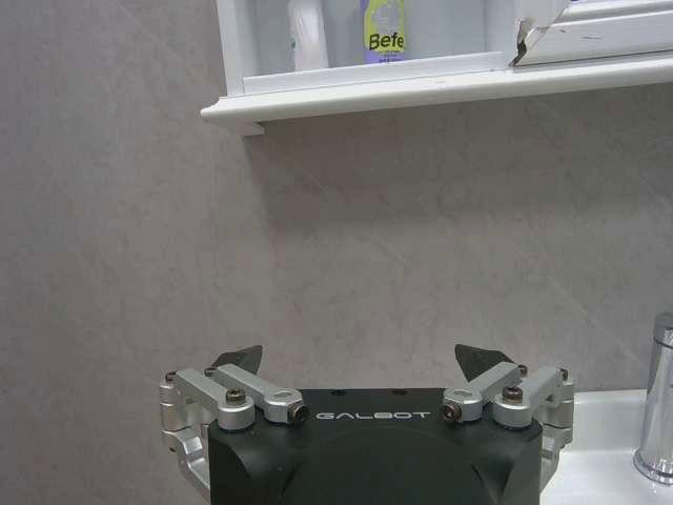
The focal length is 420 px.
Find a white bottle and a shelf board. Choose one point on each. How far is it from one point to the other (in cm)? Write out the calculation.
White bottle: pixel (307, 21), depth ≈ 43.1 cm
Shelf board: pixel (237, 113), depth ≈ 39.5 cm
Offset in the image plane ≈ 12.7 cm
Depth offset = 43.1 − 39.5 = 3.6 cm
Straight-line distance = √(offset in the image plane² + depth offset²) = √(12.7² + 3.6²) = 13.2 cm
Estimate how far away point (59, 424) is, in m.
0.610
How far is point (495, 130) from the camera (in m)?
0.497
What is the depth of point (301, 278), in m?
0.547
